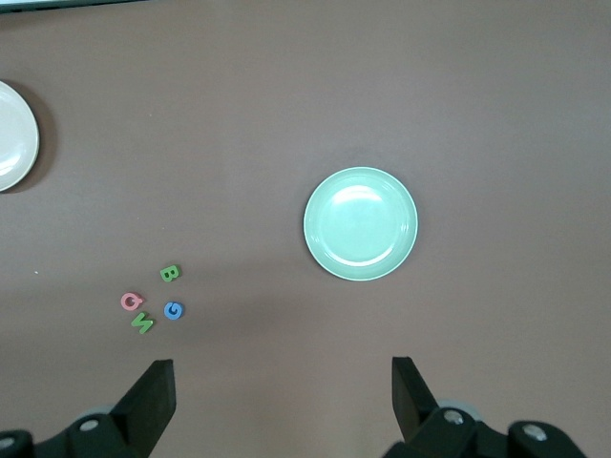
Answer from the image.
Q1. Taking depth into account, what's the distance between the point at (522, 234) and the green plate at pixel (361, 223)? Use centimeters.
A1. I get 29.6 cm.

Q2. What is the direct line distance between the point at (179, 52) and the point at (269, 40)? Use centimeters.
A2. roughly 15.7 cm

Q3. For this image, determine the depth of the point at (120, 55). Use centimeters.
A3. It's 63.8 cm away.

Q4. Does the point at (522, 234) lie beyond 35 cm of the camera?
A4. Yes

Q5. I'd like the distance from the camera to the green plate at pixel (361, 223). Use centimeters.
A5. I'd estimate 66.1 cm.

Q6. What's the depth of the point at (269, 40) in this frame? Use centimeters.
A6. It's 63.8 cm away.

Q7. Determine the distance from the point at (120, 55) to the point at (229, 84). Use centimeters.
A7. Just about 19.6 cm.

